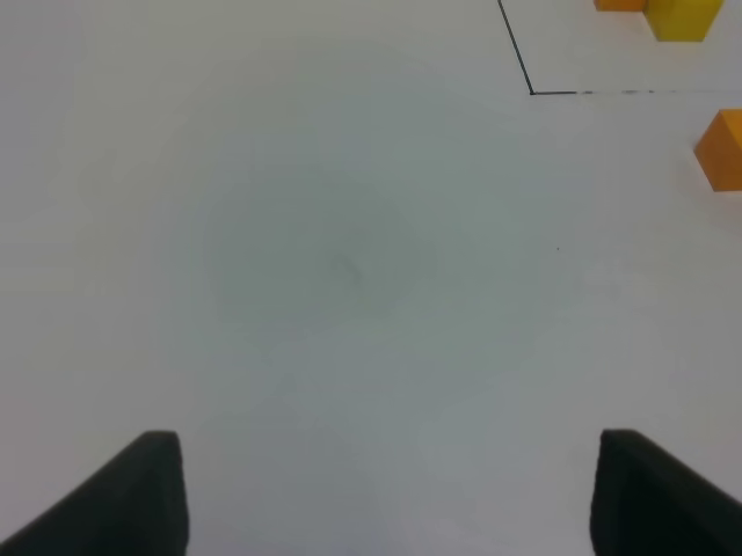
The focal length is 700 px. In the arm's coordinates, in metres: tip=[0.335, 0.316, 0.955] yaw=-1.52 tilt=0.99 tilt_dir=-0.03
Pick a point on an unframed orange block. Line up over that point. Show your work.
Unframed orange block: at (721, 150)
Where the gripper would land: below the picture
Offset right in the picture ≈ 0.249 m
Offset up in the picture ≈ 0.285 m
Picture right, in the arm's axes = (cos(yaw), sin(yaw)) = (cos(-1.52), sin(-1.52)) = (0.051, -0.999)
Picture up, in the arm's axes = (-sin(yaw), cos(yaw)) = (0.999, 0.051)
Move = offset right × picture right + offset up × picture up = 0.249 × (0.051, -0.999) + 0.285 × (0.999, 0.051) = (0.297, -0.234) m
Target = tip + move = (0.335, 0.316) + (0.297, -0.234) = (0.632, 0.082) m
Length of the move = √(0.297² + (-0.234)²) = 0.378 m
Lined up to begin with (within 0.02 m)? 0.378 ≥ 0.02, so no
